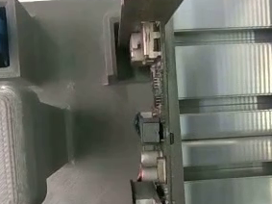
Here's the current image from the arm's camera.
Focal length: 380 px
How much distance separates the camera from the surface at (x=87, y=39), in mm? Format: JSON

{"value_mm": 217}

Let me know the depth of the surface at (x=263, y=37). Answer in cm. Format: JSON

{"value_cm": 23}

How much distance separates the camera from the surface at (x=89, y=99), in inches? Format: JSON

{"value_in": 8}

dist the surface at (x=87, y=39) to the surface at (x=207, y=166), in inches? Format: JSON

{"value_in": 4}

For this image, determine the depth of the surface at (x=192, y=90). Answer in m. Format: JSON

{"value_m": 0.22}

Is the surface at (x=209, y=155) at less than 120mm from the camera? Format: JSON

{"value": false}

